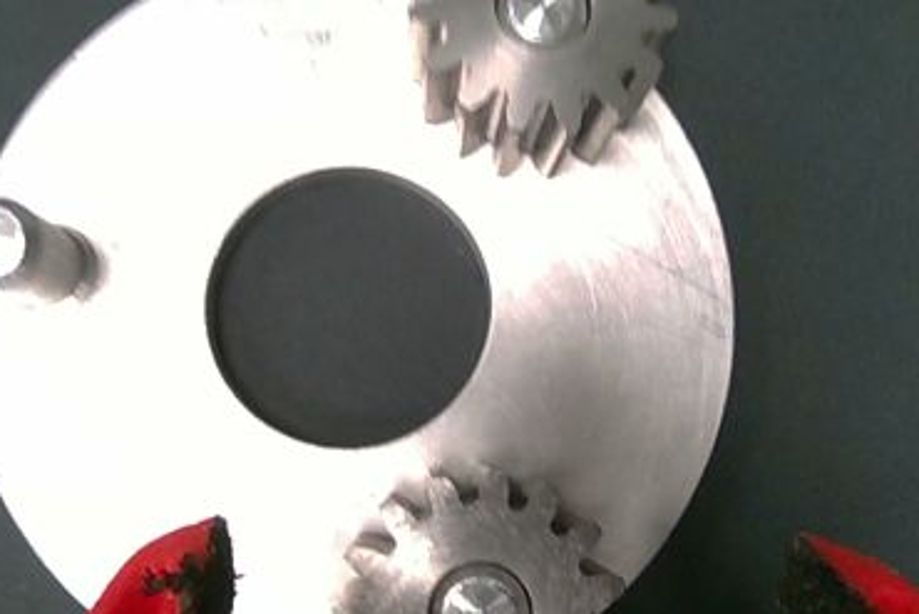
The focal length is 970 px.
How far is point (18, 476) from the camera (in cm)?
16.2
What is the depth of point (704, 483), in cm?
17.1
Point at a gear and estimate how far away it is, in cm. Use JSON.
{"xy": [537, 13], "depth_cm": 14.6}
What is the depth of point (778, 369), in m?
0.174
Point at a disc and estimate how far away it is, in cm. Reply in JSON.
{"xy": [257, 75], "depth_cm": 17.0}
